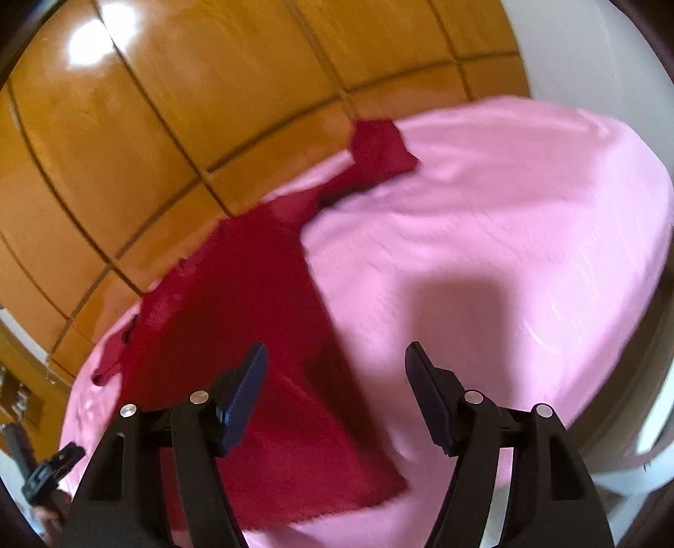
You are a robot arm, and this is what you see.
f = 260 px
Q1. Which object, pixel (246, 299) or pixel (498, 317), has more distance to the camera?
A1. pixel (246, 299)

Q2. Which object, pixel (209, 178) or pixel (399, 212), has more distance to the camera?
A2. pixel (209, 178)

Q3. Which object, pixel (274, 467) or pixel (447, 120), has more distance to the camera?
A3. pixel (447, 120)

Q4. Depth of pixel (482, 258) from the viewer, in centimetres?
A4. 18.5

Q5. Please compute the straight-line distance between pixel (399, 212) and pixel (482, 258). Measure in centimetres.
A5. 11.7

